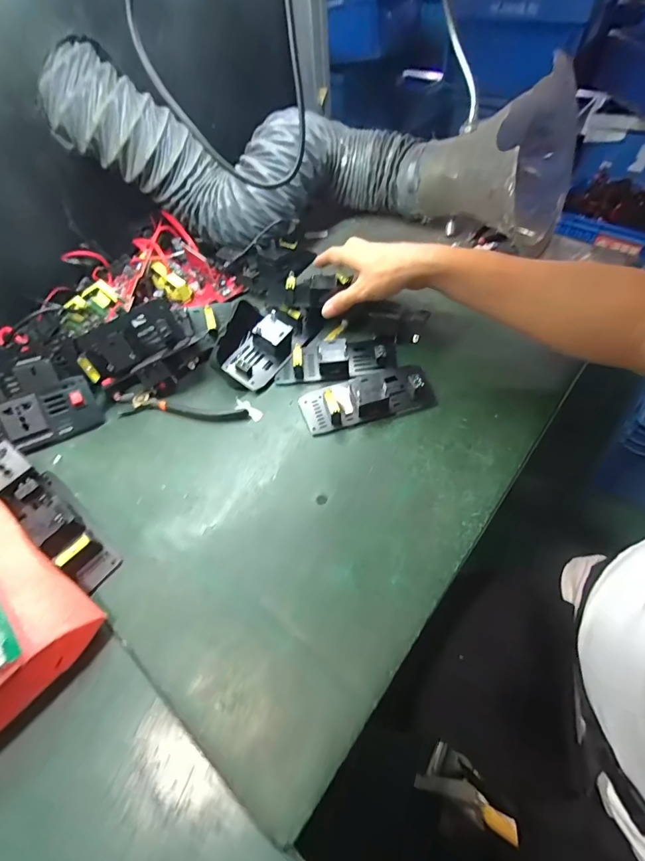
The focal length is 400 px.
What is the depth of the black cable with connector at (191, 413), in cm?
44.8
